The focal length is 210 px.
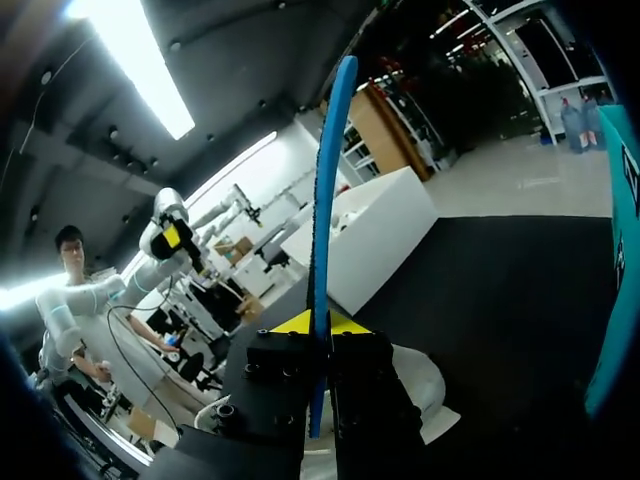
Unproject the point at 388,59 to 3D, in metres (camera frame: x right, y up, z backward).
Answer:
(1.023, 2.640, -2.245)

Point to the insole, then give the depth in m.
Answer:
[326, 191], 0.088 m

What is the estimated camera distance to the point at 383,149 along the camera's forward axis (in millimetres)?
3099

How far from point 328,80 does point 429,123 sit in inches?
94.65

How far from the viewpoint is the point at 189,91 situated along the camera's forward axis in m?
2.212

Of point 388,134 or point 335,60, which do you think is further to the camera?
point 335,60

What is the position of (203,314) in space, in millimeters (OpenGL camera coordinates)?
(-1211, -822, -1846)

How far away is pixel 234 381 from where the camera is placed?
0.412 meters

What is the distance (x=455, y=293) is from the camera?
0.834ft

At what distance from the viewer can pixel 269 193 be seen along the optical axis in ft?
14.761

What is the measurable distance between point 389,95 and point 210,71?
2737 mm

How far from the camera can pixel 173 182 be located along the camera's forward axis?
12.959 feet

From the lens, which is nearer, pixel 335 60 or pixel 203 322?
pixel 203 322

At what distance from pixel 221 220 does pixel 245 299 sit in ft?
6.951

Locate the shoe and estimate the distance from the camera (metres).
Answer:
(425, 385), 0.114 metres

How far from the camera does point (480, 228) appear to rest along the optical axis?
0.312 m

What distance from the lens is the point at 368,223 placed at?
0.377 m

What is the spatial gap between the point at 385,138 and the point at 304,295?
9.936 ft

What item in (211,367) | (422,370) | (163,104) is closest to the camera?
(422,370)
